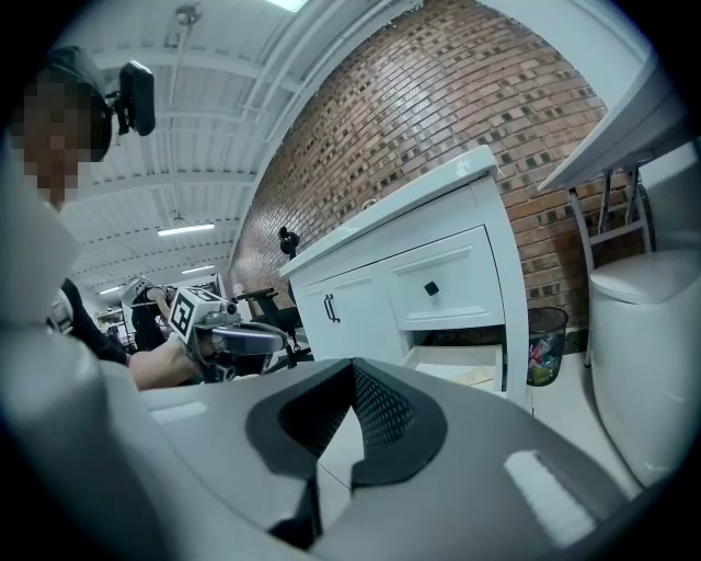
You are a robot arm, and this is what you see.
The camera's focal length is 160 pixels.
Operator: The drawer at 459,371 and pixel 332,201: which of them is farther from the lens?
A. the drawer at 459,371 B. pixel 332,201
Robot: B. pixel 332,201
Operator: Estimate the distance between the camera and pixel 263,309.
A. 151.1 centimeters B. 98.0 centimeters
Robot: B. 98.0 centimeters
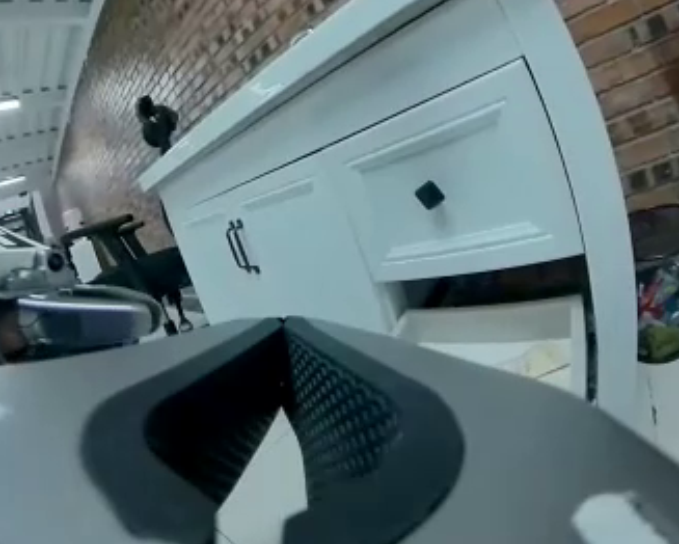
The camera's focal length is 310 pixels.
Operator: The drawer at 530,358 and pixel 563,243: which of them is farther from the lens?
A. pixel 563,243 B. the drawer at 530,358
Robot: B. the drawer at 530,358
Operator: Estimate the distance between the camera and pixel 82,73.
A. 122.5 centimeters B. 206.2 centimeters
Robot: B. 206.2 centimeters
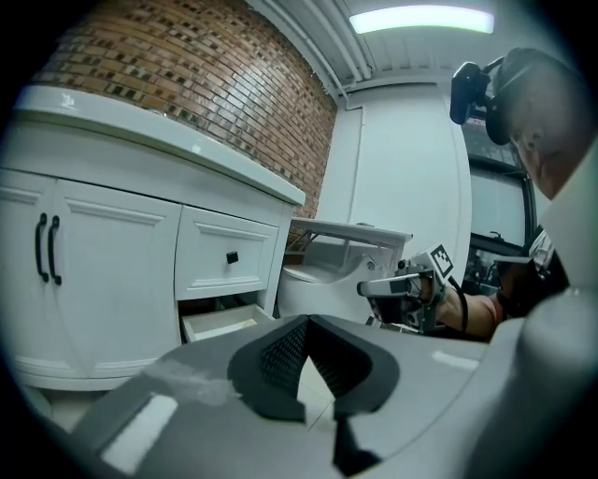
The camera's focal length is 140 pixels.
Operator: The open drawer at 220,322 and pixel 225,126: which of them is farther from the lens?
A. pixel 225,126 B. the open drawer at 220,322
Robot: A. pixel 225,126
Operator: Estimate the distance between the camera and pixel 198,128.
A. 51.1 centimeters B. 101.6 centimeters C. 12.9 centimeters D. 25.7 centimeters
Robot: A. 51.1 centimeters
